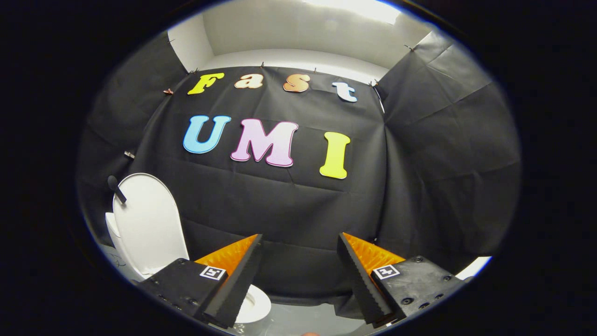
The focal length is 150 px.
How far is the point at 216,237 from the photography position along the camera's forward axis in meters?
0.643

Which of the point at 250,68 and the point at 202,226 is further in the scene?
the point at 250,68

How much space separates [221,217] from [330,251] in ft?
1.952

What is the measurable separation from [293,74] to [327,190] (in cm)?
103.4

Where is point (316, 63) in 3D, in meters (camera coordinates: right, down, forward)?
(0.130, -1.157, 1.039)

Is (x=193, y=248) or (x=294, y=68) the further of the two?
(x=294, y=68)

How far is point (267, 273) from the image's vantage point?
0.618 meters

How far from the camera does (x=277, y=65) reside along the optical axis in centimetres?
100.7

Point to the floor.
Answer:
[298,322]

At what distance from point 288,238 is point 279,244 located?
2.28 inches

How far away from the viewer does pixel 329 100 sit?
3.031ft

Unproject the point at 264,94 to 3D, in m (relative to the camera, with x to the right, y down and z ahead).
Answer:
(-0.264, -0.646, 0.917)

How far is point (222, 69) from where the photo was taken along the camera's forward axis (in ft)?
3.230

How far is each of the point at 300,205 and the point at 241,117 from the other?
0.696m

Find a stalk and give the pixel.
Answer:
(115, 186)

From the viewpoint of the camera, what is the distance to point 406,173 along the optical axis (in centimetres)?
71.7

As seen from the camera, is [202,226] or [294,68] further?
[294,68]

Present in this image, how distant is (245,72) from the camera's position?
38.37 inches

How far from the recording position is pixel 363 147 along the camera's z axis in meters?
0.856
